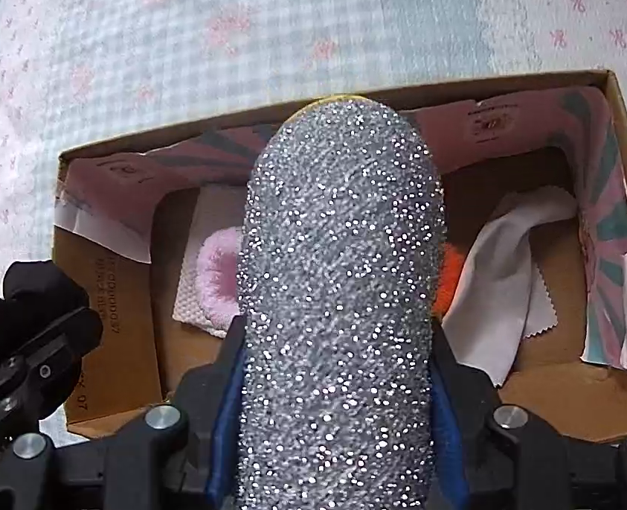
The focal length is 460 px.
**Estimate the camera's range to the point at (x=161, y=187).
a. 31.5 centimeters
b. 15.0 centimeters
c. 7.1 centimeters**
a. 31.5 centimeters

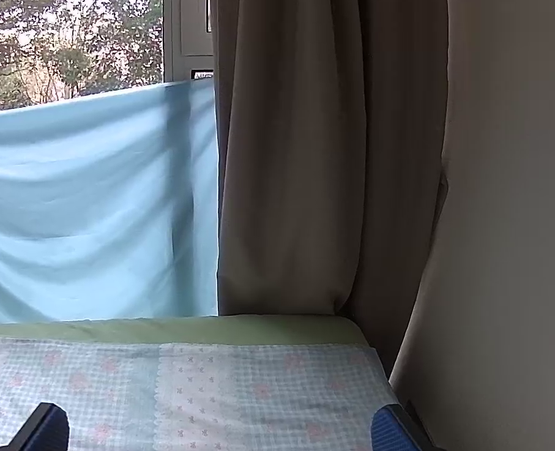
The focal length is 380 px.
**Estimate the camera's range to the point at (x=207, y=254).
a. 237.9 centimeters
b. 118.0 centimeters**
b. 118.0 centimeters

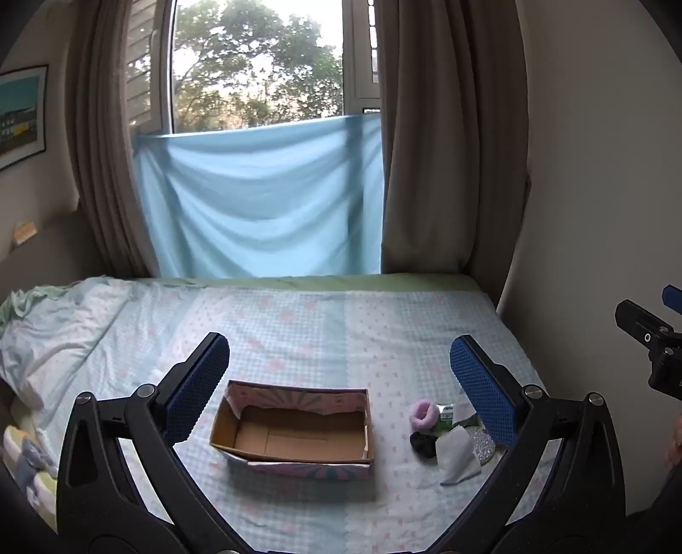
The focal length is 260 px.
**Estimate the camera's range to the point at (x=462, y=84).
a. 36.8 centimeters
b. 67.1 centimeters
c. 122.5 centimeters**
b. 67.1 centimeters

